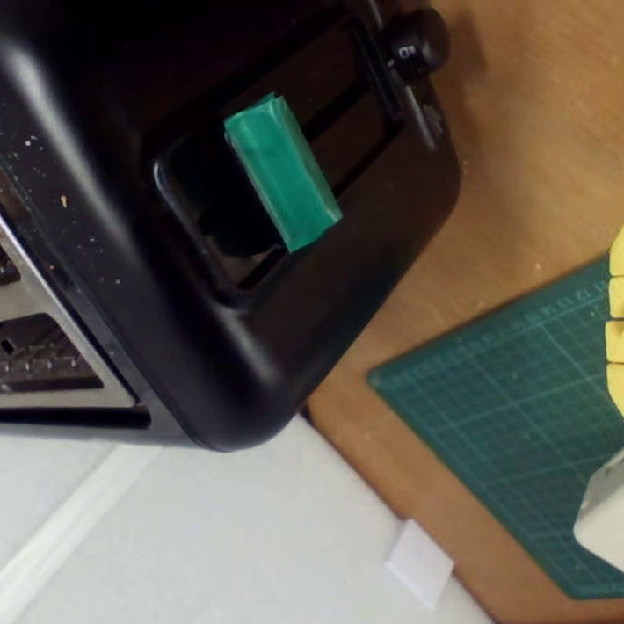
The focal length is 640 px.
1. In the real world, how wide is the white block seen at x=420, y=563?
7.4 centimetres
